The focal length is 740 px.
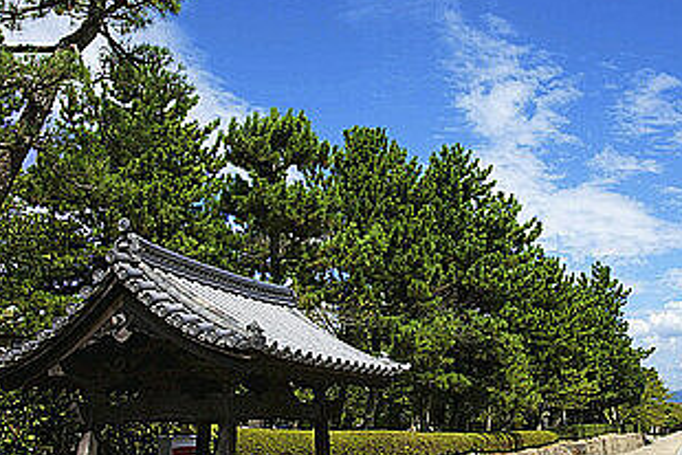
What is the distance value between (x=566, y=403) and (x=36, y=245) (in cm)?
2688

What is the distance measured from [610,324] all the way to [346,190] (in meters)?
37.1

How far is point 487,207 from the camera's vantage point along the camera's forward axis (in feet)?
98.1

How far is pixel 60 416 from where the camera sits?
10.3 metres

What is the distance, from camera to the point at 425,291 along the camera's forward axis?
915 inches

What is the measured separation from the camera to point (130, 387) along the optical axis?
10.4m

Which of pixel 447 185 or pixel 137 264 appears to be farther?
pixel 447 185

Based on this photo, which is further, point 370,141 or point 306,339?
point 370,141

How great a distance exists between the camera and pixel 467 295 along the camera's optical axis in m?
27.5

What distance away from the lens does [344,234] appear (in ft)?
67.8

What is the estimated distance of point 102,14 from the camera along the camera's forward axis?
12.6 metres

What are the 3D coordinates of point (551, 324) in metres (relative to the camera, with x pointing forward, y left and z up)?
(31.34, -9.05, -4.17)

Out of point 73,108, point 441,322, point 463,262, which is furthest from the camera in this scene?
point 463,262

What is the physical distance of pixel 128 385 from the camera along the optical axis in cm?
1029

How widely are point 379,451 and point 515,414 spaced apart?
14195 millimetres

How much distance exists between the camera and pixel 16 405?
388 inches

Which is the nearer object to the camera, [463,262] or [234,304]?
[234,304]

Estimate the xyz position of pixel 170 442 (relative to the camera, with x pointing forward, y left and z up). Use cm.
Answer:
(1130, 241, -310)

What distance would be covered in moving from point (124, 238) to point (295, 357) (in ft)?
8.26

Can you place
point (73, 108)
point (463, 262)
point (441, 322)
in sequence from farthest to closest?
1. point (463, 262)
2. point (441, 322)
3. point (73, 108)

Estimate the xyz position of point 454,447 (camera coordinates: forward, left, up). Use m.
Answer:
(23.77, -3.66, -7.00)

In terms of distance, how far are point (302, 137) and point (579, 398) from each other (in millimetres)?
21960

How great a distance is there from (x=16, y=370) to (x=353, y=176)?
1734cm
